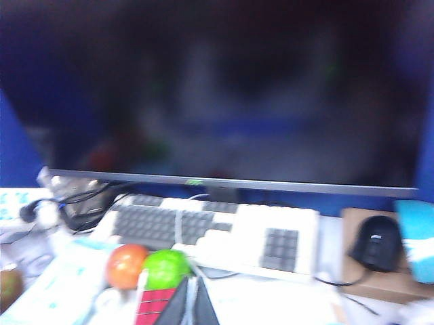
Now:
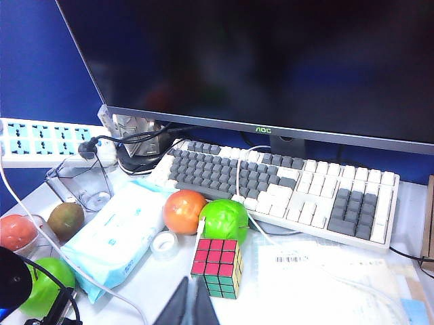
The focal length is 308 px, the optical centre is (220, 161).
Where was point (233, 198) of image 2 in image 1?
[174, 247]
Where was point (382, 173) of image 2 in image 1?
[302, 211]
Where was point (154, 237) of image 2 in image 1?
[97, 296]
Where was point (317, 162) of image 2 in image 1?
[248, 206]
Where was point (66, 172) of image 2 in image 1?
[6, 238]
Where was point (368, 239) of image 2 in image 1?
[294, 271]
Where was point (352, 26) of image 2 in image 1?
[249, 98]
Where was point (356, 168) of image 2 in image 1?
[281, 208]
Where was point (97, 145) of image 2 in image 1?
[37, 208]
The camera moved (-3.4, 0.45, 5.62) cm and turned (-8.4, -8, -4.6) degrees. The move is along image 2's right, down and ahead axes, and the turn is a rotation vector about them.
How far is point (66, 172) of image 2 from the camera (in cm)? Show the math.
Same point in image 1: (6, 238)
Lens distortion: small
With the camera's turn undone = (6, 238) rotated by (8.4, 8, 4.6) degrees = (65, 173)
Parallax in x = 65 - 66 = -1 px, too small to triangulate
Depth by eye ≈ 60.0 cm
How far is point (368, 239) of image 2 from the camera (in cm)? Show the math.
Same point in image 1: (294, 271)
Lens distortion: small
With the camera's turn undone = (294, 271) rotated by (8.4, 8, 4.6) degrees = (330, 233)
Parallax in x = 330 - 368 = -38 px
Pixels from centre = 330 - 220 = 110 px
Depth = (focal length · move right - pixels from centre · move ahead) / parallax = (308 · (-3.4) - 110 · 5.62) / (-38) = (-1047.2 - 618.2) / (-38) = -1665.4 / (-38) = 43.8 cm
